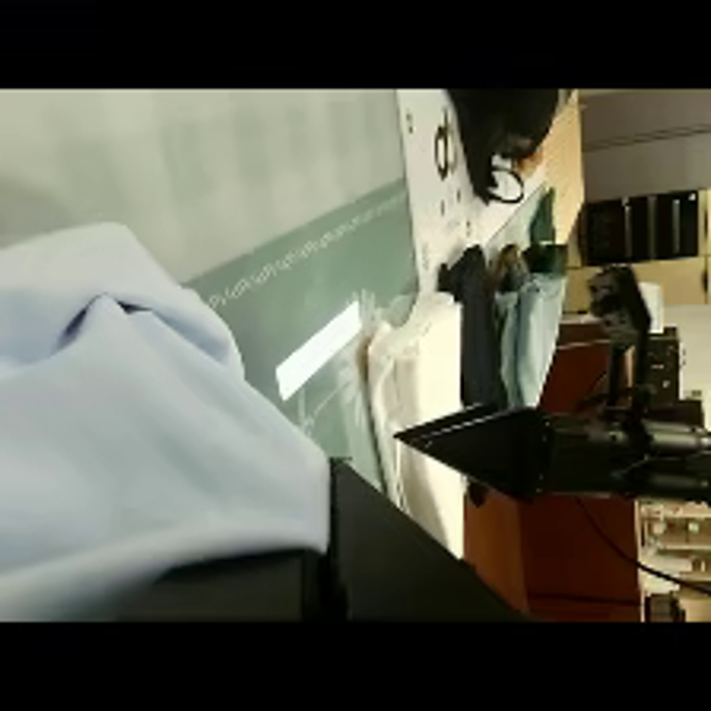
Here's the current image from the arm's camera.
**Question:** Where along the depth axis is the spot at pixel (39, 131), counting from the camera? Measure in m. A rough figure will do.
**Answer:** 0.31 metres

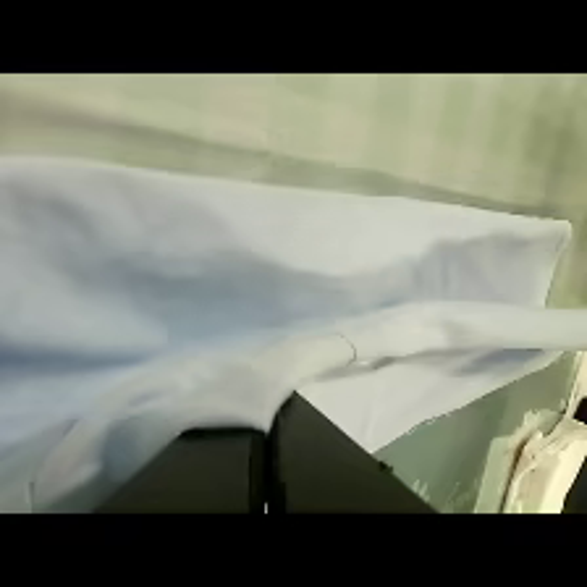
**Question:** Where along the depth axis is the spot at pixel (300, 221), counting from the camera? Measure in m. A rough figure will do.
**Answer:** 0.31 metres

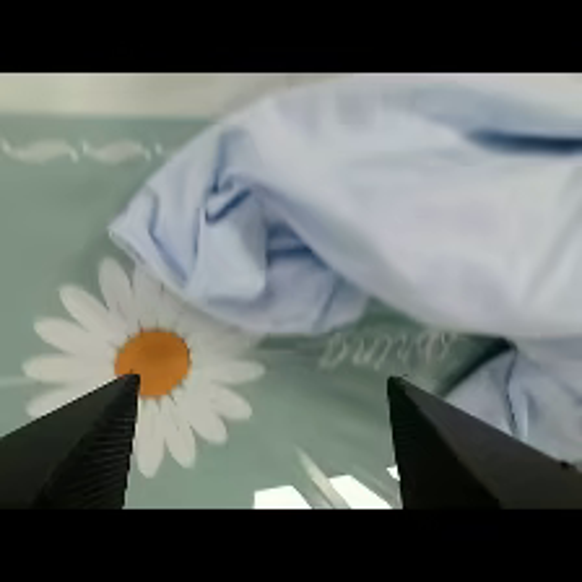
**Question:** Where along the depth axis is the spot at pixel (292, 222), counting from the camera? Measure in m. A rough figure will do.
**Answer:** 0.33 metres

